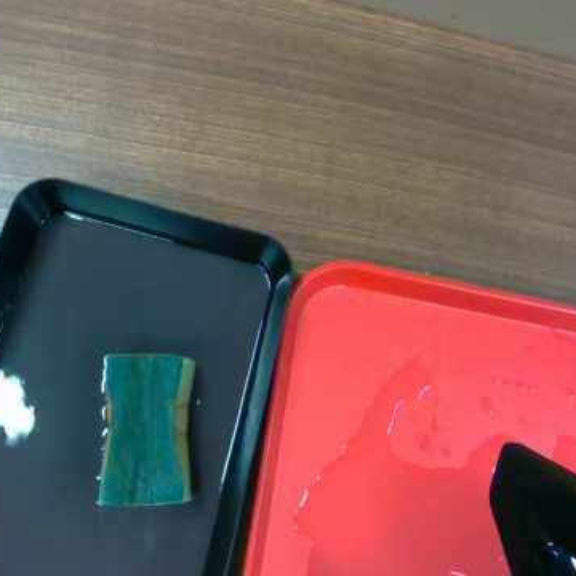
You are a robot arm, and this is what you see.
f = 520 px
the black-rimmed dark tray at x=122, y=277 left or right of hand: left
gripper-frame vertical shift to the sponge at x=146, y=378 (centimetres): down 12
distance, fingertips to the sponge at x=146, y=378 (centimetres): 24
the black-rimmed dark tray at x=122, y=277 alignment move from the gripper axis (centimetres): left 8, down 8
